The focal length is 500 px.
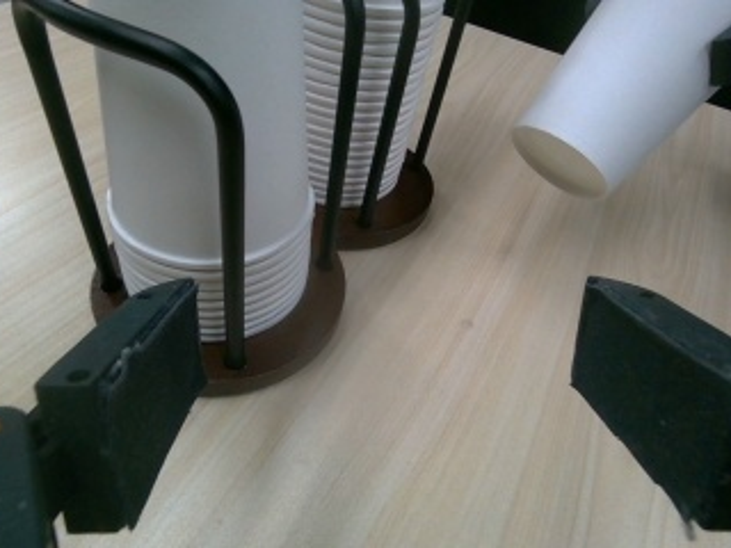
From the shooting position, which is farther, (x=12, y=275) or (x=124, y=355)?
(x=12, y=275)

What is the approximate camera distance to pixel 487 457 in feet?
0.621

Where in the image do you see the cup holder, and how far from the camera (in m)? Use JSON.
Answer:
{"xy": [286, 332], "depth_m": 0.198}

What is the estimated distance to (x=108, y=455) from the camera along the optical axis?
0.063 meters

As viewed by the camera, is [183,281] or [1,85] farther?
[1,85]

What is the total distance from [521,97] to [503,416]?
30.8 cm

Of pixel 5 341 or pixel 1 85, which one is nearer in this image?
pixel 5 341

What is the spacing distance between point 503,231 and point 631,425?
0.215 metres

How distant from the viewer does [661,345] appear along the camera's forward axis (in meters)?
0.075

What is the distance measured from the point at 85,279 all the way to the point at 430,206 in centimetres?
18.5

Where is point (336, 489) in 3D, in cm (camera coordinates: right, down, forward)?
(-1.0, 7.5, 17.1)

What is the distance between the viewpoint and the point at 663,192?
1.141 ft

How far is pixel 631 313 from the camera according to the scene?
8.2cm

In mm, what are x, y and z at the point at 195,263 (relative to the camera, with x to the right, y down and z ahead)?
(-55, -3, 158)

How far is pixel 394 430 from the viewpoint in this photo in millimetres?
191

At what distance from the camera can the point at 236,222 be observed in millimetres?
131

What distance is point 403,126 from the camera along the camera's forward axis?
0.243 meters

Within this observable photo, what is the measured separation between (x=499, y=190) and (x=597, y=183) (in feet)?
0.310
